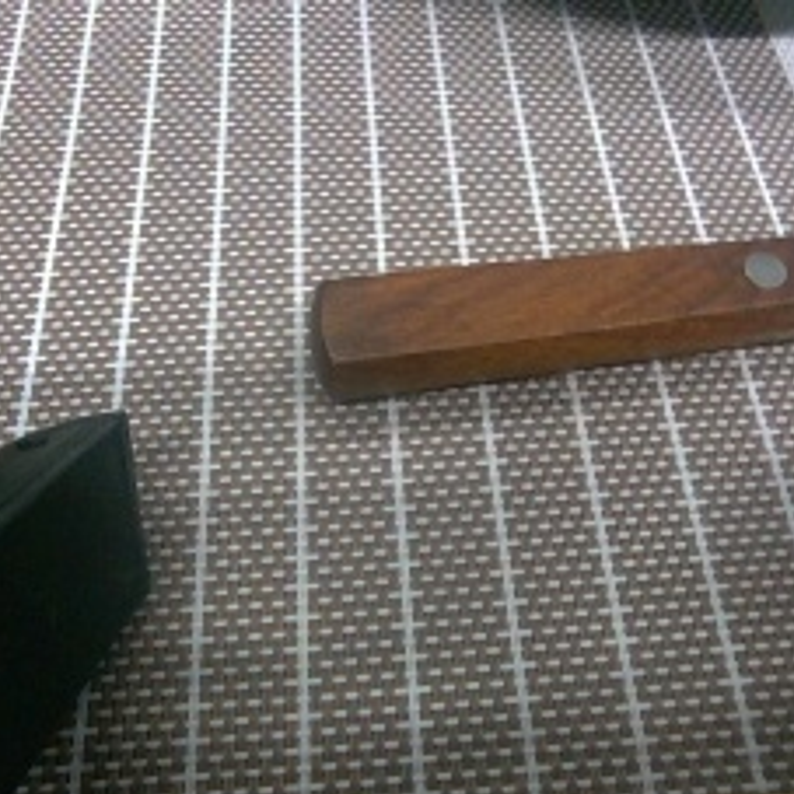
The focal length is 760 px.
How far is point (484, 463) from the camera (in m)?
0.102
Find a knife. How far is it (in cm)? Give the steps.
Location: (680, 306)
Endpoints: (741, 242), (754, 343)
Size in the image = sqrt((754 - 741)**2 + (343 - 242)**2) = 102 px
Actual size ~ 1.4 cm
Depth = focal length * actual size / size in the image = 760 * 1.4 / 102 = 10.4 cm
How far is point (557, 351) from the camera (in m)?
0.101
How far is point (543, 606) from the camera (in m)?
0.093
